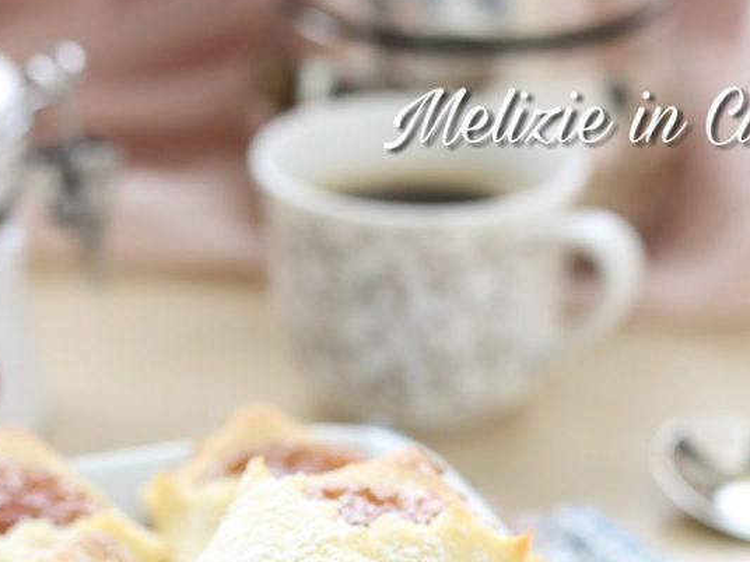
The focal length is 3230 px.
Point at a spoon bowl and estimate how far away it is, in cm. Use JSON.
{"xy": [739, 480], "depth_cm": 59.6}
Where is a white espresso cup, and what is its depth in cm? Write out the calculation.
Position in the image: (433, 264)
Edges: (266, 207), (616, 327)
Apparent span = sqrt((616 - 266)^2 + (327 - 207)^2) = 370 px
Actual span ≈ 6.9 cm
Distance from the camera = focal length * actual span / apparent span = 3230 * 6.9 / 370 = 60.2 cm
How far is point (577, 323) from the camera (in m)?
0.621
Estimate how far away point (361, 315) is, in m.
0.598
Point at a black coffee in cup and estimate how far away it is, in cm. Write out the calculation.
Position in the image: (423, 189)
Edges: (329, 189), (512, 188)
Apparent span = sqrt((512 - 329)^2 + (189 - 188)^2) = 183 px
Actual span ≈ 3.5 cm
Distance from the camera = focal length * actual span / apparent span = 3230 * 3.5 / 183 = 61.8 cm
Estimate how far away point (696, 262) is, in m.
0.662
